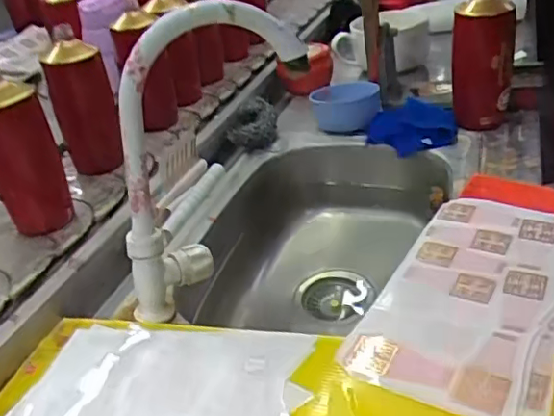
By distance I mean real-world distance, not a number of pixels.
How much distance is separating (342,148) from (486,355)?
1.534 feet

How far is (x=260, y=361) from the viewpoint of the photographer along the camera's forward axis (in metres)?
0.507

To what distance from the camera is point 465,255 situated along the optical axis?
59.4cm

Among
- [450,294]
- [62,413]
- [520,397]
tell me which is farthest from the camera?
[450,294]

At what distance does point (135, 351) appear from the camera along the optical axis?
0.542 metres

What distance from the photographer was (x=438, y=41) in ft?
4.308

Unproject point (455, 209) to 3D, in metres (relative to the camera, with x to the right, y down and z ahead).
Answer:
(0.203, 0.002, 0.659)

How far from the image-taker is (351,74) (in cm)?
117.1

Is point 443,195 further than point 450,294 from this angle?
Yes

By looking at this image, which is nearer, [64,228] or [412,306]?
[412,306]

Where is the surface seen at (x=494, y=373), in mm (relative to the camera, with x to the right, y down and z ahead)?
(170, 129, 451)

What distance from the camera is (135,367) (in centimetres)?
52.5

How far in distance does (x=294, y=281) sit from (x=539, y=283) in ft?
1.042

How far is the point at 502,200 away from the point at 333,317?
251 mm

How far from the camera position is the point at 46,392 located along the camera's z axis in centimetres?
52.2

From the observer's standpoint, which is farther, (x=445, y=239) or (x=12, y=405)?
(x=445, y=239)

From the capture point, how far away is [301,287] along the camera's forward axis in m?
0.766

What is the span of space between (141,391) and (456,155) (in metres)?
0.522

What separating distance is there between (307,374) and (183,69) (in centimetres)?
61.7

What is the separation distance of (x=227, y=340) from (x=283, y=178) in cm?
44.0

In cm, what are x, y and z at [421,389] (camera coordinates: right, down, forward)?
(11.3, 14.2, 45.2)

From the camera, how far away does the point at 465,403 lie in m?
0.433

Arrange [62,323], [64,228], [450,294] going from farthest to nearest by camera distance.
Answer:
[64,228], [62,323], [450,294]
